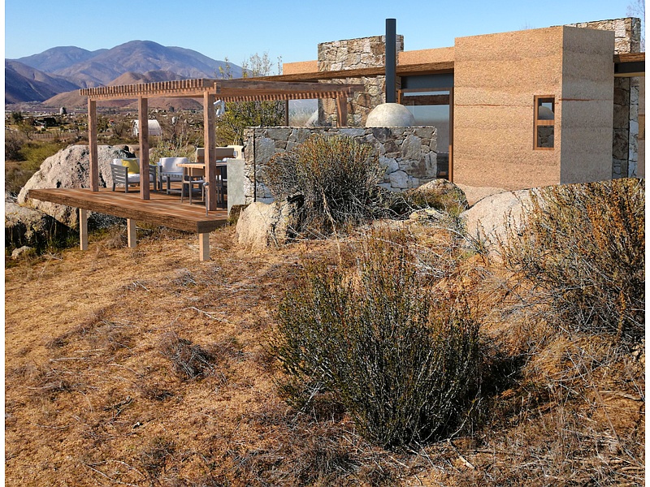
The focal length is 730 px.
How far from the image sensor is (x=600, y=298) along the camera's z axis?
5.34 m

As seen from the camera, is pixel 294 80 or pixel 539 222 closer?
pixel 539 222

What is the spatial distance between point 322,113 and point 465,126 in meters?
4.83

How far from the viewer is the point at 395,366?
191 inches

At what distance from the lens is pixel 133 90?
12531 mm

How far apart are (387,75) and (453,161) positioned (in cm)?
260

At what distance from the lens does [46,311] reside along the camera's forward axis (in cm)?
906

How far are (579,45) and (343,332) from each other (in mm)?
10490

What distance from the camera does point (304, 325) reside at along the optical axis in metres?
5.38

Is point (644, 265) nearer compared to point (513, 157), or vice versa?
point (644, 265)

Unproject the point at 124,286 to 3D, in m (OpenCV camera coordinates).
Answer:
(-2.56, 0.56, 9.34)

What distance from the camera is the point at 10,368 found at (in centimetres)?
714

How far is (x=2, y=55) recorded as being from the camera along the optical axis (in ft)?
12.6

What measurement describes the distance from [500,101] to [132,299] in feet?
26.9

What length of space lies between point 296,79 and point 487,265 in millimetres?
12551

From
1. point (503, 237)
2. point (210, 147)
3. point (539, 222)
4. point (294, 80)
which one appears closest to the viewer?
point (539, 222)

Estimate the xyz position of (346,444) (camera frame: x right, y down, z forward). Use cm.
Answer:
(15, 136, 495)

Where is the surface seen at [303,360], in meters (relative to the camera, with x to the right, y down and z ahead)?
(-0.16, 0.89, 5.52)

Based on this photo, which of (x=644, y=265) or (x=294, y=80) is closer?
(x=644, y=265)

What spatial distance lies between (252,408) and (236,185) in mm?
6438

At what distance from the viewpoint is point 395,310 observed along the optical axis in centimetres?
491

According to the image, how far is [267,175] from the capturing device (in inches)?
438

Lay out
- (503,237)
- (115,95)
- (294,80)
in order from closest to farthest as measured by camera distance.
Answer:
(503,237)
(115,95)
(294,80)
